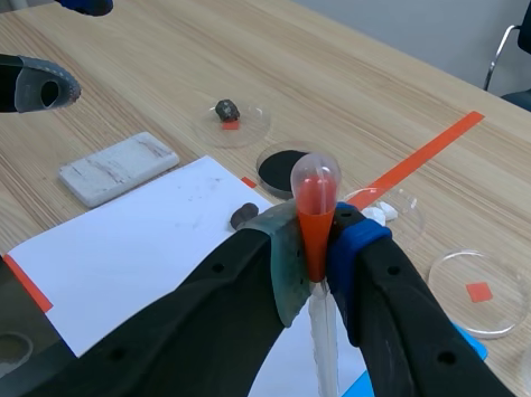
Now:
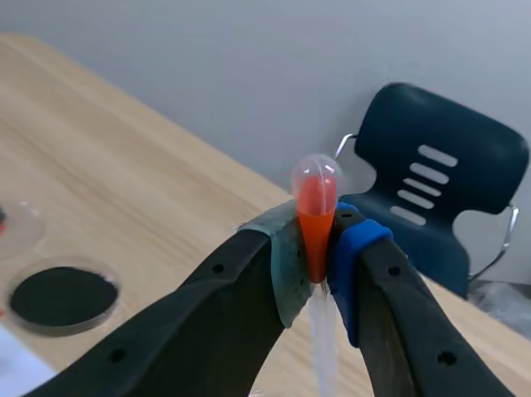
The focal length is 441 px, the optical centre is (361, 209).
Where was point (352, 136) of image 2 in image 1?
[515, 28]
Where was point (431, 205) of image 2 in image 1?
out of view
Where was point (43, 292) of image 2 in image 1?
[280, 168]
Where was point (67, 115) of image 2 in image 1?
[261, 31]
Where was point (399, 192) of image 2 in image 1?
out of view
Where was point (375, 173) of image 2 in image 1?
out of view
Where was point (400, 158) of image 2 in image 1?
out of view
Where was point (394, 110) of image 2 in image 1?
out of view
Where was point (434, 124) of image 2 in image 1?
out of view
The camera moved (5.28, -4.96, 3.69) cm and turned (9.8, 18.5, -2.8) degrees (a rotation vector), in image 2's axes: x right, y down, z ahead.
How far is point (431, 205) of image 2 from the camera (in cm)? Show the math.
Match in image 1: out of view, so can't triangulate
Depth by eye ≈ 129.8 cm
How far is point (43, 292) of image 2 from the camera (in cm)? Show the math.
Match in image 1: (280, 168)
Lens distortion: too large to triangulate
Depth by eye ≈ 39.6 cm
